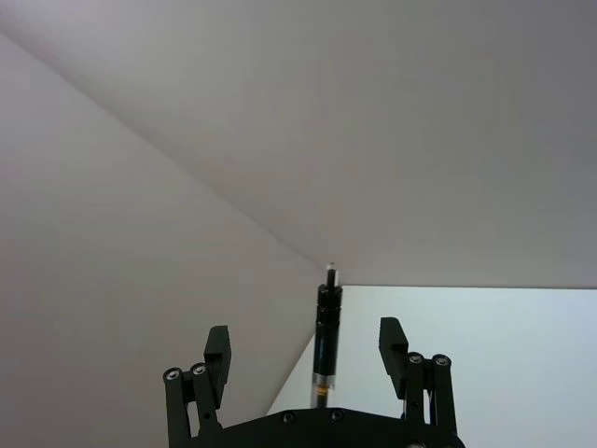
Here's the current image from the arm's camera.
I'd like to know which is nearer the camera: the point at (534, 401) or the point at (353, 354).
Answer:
point at (534, 401)
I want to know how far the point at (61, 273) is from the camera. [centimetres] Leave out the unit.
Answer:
76.1
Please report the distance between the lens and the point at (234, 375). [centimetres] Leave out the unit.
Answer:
84.6
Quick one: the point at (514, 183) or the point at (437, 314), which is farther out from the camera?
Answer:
point at (437, 314)
